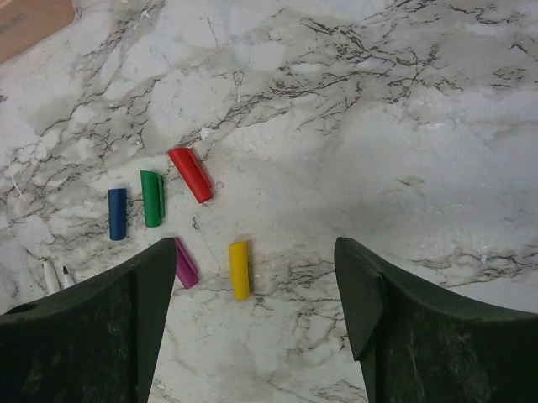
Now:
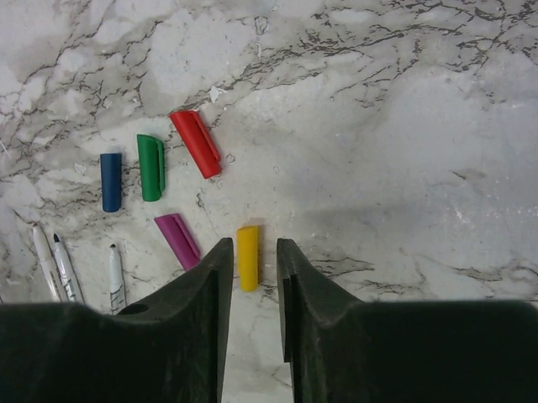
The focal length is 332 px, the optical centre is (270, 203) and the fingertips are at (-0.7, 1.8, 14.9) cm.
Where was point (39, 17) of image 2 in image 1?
[57, 82]
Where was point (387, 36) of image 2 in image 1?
[335, 80]
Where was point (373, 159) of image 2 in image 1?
[336, 176]
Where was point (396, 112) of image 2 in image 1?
[349, 137]
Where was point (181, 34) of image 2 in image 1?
[175, 88]
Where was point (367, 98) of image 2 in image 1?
[326, 128]
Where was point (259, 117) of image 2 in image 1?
[241, 149]
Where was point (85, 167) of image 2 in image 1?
[93, 203]
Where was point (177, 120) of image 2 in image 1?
[174, 156]
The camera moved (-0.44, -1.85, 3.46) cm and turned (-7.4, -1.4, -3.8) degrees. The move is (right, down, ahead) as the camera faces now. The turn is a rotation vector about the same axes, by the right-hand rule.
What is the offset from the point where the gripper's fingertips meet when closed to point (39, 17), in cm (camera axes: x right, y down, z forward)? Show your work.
In image 1: (57, 82)
Lens distortion: small
With the camera's turn undone = (57, 82) rotated by (7.4, 1.4, 3.8) degrees = (66, 18)
Shift in x = 66 − 39 = 27 px
Pixels from centre = 66 − 270 = -204 px
Depth = (focal length × move right − pixels from centre × move ahead) ÷ shift = (332 × (-0.44) − (-204) × 3.46) ÷ 27 = (-146.08 − (-705.84)) ÷ 27 = 559.76 ÷ 27 = 20.7 cm
Right of the camera ≈ -14.6 cm
Down from the camera ≈ -11.8 cm
Offset = (right, down, depth) − fingertips = (-14.6, -11.8, 20.7) − (-0.7, 1.8, 14.9) = (-13.9, -13.6, 5.8) cm
Between the fingers? no
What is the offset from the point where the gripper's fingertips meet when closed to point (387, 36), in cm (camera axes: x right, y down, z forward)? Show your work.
In image 1: (335, 80)
Lens distortion: small, but there's too little parallax to triangulate reliably
Depth ≈ 14.9 cm
Right of the camera = (x − centre x) × depth ÷ focal length = (387 − 270) × 14.9 ÷ 332 = 5.3 cm
Down from the camera = (y − centre y) × depth ÷ focal length = (36 − 203) × 14.9 ÷ 332 = -7.5 cm
Offset = (right, down, depth) − fingertips = (5.3, -7.5, 14.9) − (-0.7, 1.8, 14.9) = (6.0, -9.3, 0.0) cm
Between the fingers? no
